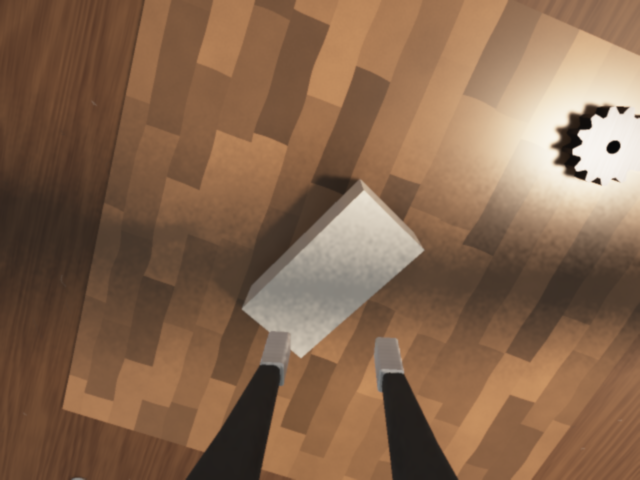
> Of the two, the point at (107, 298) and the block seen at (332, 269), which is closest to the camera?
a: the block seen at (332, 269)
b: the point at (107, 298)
a: the block seen at (332, 269)
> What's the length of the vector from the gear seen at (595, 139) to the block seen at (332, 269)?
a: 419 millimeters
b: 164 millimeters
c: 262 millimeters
b: 164 millimeters
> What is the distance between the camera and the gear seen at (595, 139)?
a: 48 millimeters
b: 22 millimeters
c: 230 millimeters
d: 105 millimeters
c: 230 millimeters
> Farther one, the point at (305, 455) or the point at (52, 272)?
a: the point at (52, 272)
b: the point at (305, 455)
b: the point at (305, 455)
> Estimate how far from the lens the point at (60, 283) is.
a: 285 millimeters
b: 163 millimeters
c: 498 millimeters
a: 285 millimeters
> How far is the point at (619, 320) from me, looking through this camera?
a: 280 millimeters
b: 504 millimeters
a: 280 millimeters
